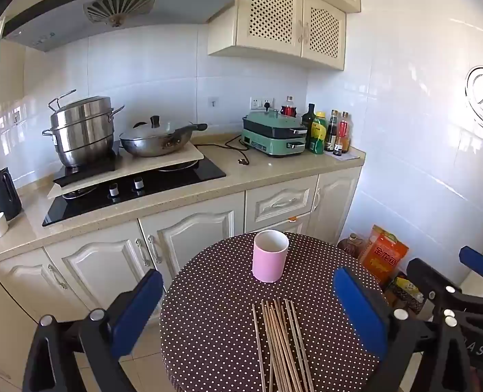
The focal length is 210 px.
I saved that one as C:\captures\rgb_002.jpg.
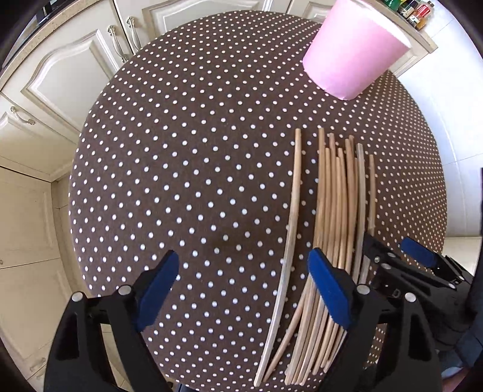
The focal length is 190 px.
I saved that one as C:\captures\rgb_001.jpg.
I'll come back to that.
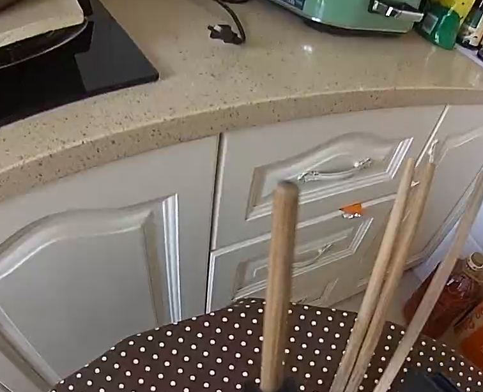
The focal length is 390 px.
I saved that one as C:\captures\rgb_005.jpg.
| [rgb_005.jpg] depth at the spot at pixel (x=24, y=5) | 39.2 centimeters. |
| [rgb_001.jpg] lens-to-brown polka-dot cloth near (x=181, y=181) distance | 13.3 centimeters. |
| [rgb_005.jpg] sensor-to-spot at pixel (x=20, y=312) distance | 44.5 centimeters. |
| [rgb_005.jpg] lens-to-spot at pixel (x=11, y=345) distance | 47.4 centimeters. |
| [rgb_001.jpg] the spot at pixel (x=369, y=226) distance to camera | 15.0 centimeters. |
